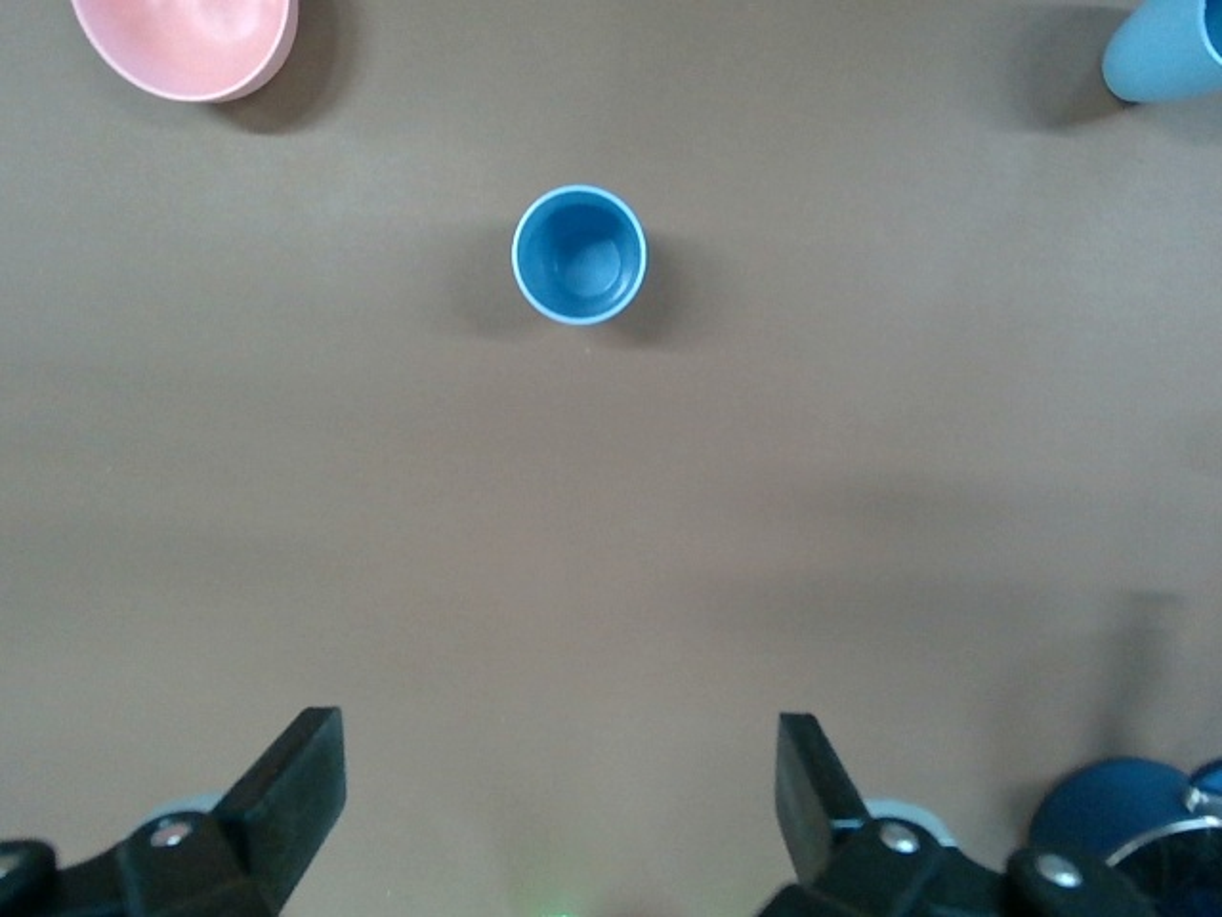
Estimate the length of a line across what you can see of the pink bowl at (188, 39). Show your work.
Actual size ≈ 11.5 cm
Opposite edges: (96, 51), (289, 51)
Size in the image = 289 - 96 = 193 px
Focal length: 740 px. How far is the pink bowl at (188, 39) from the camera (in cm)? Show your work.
Distance = focal length · actual size / size in the image = 740 · 11.5 / 193 = 44.1 cm
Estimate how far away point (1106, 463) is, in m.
0.563
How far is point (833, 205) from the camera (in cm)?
52.3
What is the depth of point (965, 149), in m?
0.513
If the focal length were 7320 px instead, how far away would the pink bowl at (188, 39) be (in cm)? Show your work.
Distance = focal length · actual size / size in the image = 7320 · 11.5 / 193 = 436.2 cm
